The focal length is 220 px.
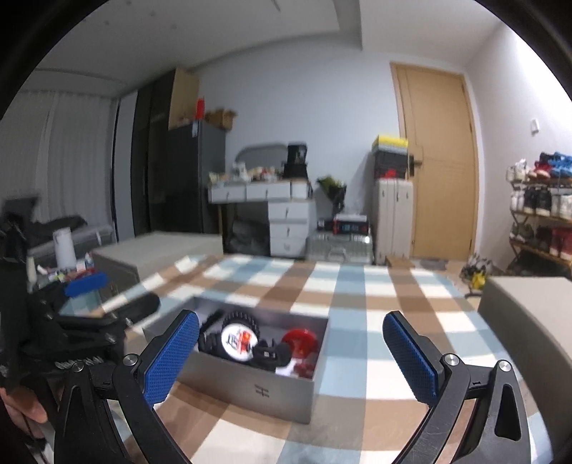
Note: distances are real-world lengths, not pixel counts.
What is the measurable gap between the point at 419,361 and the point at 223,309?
239 mm

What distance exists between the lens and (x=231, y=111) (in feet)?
6.706

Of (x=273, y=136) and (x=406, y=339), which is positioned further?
(x=273, y=136)

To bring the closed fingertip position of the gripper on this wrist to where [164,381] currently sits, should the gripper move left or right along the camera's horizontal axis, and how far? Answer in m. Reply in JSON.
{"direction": "left", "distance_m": 0.051}

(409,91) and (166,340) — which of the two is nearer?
(166,340)

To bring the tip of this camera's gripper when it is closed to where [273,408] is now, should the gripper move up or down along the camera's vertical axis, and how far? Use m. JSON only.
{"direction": "down", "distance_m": 0.103}

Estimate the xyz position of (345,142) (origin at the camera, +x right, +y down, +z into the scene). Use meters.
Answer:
(0.525, -1.022, 1.929)

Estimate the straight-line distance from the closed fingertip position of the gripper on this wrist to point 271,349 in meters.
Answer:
0.093

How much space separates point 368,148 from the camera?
1.884 m

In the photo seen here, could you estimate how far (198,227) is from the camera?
2.015 m

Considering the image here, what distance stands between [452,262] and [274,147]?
2.166 m

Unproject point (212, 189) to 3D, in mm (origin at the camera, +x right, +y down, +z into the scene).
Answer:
(-746, -545, 1921)

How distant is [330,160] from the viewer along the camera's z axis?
6.602 ft

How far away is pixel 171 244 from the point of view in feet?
2.109

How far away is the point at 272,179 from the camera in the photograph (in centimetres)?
181.0

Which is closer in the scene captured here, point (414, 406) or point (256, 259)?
point (414, 406)

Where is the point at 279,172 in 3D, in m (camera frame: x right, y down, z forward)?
(-0.116, -0.698, 1.959)

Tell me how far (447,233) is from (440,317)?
6.812ft

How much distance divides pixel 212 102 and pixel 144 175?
1.219m

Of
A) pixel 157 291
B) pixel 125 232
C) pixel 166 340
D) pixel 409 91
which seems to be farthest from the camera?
pixel 125 232

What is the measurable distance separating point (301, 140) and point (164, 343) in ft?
7.418

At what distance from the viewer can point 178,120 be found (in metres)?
2.010

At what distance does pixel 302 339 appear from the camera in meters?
0.232

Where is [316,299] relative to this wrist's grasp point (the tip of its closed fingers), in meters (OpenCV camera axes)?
(0.045, 0.060, 0.268)

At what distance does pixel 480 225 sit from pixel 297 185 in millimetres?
1958

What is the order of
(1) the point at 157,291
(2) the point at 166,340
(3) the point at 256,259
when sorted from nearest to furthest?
(2) the point at 166,340
(1) the point at 157,291
(3) the point at 256,259

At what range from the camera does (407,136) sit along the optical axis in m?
1.748
